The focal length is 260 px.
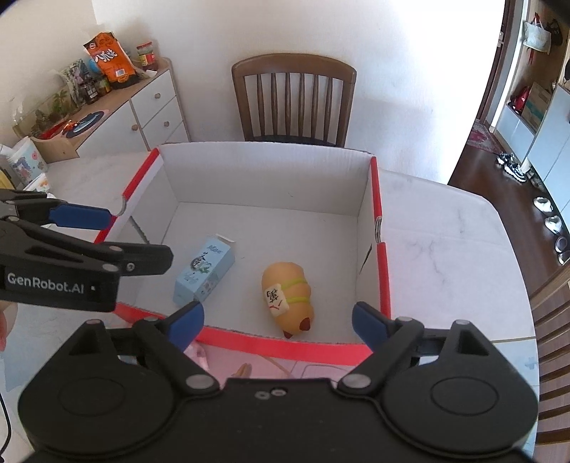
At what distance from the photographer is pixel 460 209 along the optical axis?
374 millimetres

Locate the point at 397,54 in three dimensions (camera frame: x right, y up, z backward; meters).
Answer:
(0.430, 0.689, -0.714)

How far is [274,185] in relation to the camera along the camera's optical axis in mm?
346

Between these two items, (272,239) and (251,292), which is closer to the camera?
(251,292)

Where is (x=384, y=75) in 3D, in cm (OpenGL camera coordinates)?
(39.9, 63.6, -80.0)

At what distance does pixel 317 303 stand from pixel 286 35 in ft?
3.065

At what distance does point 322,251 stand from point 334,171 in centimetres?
10.2

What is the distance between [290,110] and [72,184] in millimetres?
840

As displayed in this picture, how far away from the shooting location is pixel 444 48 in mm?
627

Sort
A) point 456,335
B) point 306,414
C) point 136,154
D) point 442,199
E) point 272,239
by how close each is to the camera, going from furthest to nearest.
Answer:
point 136,154 > point 442,199 > point 272,239 > point 456,335 > point 306,414

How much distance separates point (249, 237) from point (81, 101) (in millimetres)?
985

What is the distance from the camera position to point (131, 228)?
0.286 metres

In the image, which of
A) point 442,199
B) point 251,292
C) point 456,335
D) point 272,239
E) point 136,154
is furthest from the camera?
point 136,154

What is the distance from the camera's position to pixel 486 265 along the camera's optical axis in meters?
0.312

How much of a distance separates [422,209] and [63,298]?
43.8 centimetres

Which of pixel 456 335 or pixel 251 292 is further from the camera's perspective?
pixel 251 292

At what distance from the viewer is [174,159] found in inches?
12.97

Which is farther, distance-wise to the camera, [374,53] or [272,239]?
[374,53]

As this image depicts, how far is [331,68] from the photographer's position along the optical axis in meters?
0.782

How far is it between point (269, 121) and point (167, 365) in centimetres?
111.7

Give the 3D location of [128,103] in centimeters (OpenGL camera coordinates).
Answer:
(-50.9, 47.2, -70.0)

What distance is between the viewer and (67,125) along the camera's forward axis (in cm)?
59.2

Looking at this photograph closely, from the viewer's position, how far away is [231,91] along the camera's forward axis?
38.21 inches
